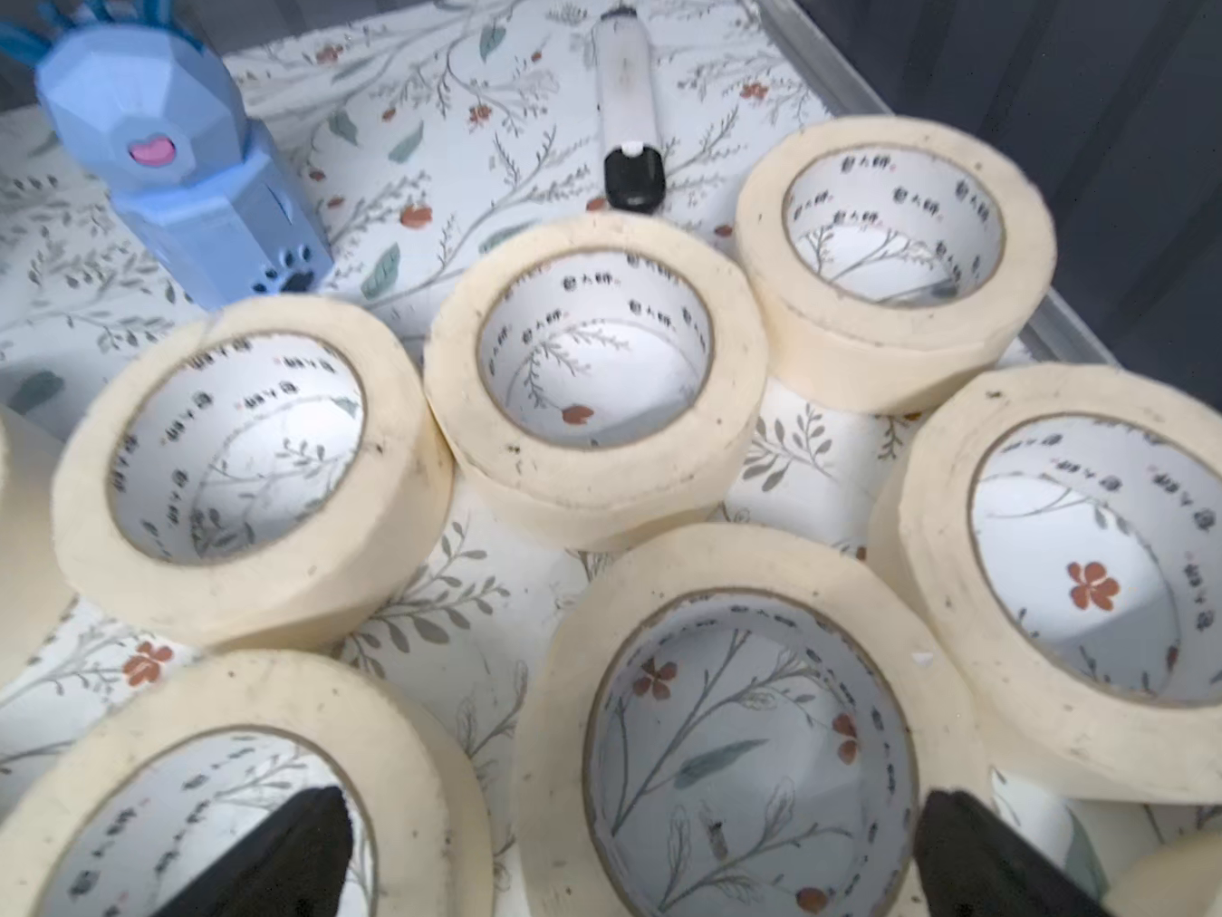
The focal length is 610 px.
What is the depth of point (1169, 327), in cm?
26.2
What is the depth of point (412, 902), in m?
0.138
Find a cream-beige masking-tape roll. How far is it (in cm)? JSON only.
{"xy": [746, 721], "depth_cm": 18.6}
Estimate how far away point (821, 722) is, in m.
0.186
